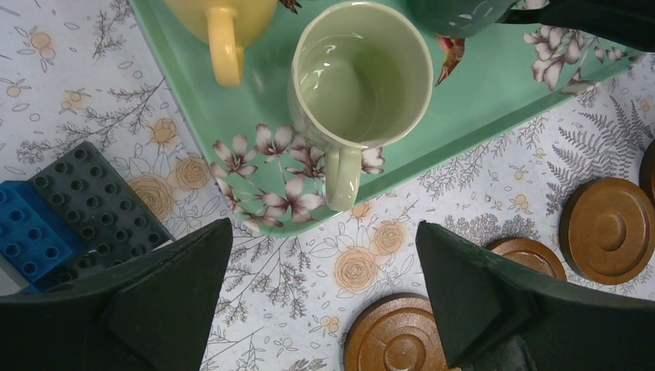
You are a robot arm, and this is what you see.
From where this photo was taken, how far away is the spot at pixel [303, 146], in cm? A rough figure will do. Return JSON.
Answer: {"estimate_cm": 28}
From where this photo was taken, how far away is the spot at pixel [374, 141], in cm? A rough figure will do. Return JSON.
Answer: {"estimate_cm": 21}
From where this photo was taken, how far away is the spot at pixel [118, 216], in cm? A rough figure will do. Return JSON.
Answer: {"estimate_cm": 25}
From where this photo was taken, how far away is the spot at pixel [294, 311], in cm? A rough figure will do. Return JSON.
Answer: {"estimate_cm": 28}
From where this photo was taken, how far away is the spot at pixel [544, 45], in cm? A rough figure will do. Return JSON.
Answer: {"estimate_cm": 32}
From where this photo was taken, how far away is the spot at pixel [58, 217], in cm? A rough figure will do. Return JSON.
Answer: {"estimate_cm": 24}
